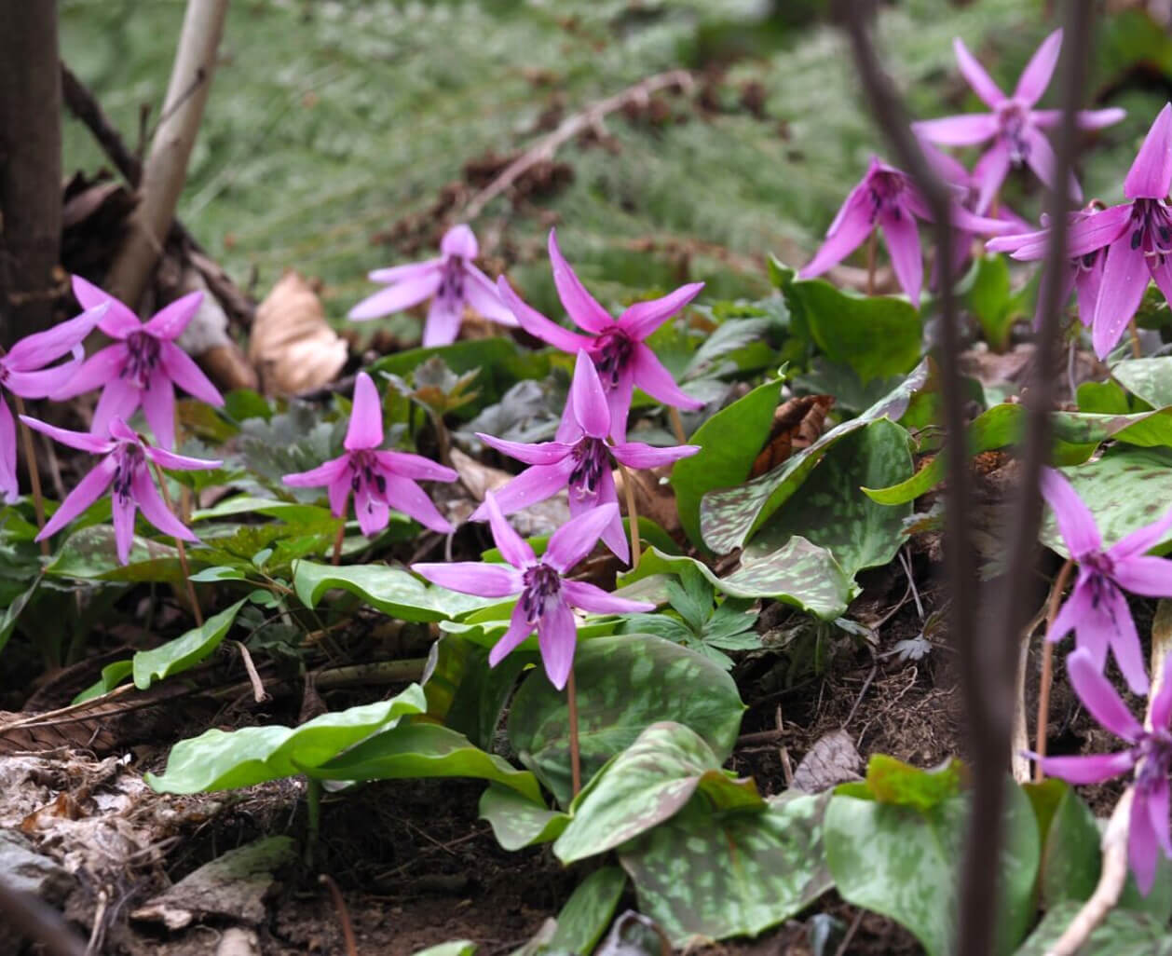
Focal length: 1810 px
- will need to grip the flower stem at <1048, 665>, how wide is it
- It's about 0.1 inches across.
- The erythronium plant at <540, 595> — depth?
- Estimated at 18.8 inches.
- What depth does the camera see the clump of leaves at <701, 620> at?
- Depth: 20.8 inches.
